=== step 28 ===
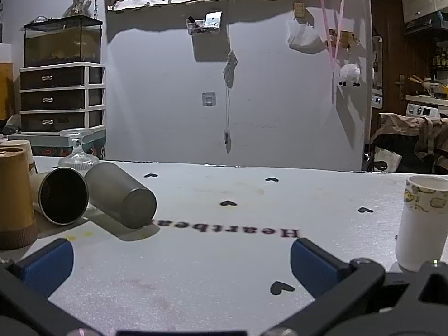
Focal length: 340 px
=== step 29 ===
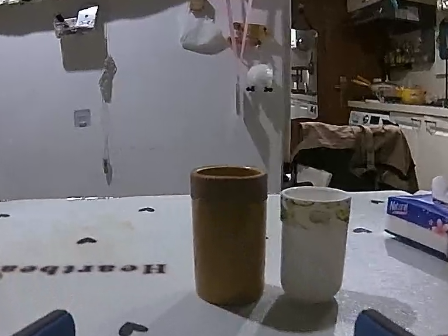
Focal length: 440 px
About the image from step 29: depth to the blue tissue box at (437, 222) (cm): 47
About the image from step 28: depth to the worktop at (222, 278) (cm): 32
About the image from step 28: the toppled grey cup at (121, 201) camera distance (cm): 42
